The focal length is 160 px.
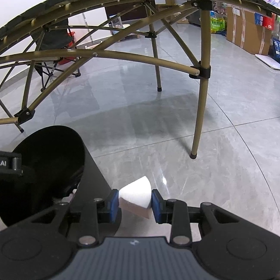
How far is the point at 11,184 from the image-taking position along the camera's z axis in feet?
0.843

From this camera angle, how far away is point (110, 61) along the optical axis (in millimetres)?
1192

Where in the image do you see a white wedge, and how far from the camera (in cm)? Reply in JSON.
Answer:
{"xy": [135, 196], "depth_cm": 13.3}

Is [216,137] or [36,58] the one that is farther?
[216,137]

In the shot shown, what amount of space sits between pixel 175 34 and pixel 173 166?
40.1 centimetres

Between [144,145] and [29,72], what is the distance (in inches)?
18.02

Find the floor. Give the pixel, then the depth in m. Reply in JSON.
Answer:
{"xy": [220, 151], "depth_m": 0.525}

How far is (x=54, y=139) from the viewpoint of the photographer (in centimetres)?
31.6

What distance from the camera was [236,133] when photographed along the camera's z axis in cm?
56.9

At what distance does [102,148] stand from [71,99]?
1.557ft

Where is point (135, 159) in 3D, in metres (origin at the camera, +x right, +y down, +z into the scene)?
(-0.017, 0.066, 0.550)

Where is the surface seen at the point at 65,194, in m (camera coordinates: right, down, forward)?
(-0.236, 0.170, 0.447)

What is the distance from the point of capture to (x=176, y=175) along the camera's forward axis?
49.0 cm

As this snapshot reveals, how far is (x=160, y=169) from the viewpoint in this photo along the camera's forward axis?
51.3 cm

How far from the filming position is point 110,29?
0.509 meters

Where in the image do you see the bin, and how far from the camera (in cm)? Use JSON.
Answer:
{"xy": [48, 151], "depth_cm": 33.6}

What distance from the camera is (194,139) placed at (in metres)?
0.456

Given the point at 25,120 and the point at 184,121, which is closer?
the point at 25,120

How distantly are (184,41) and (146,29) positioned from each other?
106.9 centimetres

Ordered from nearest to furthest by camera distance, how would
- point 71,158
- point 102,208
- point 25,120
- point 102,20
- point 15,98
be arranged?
point 102,208, point 25,120, point 71,158, point 15,98, point 102,20
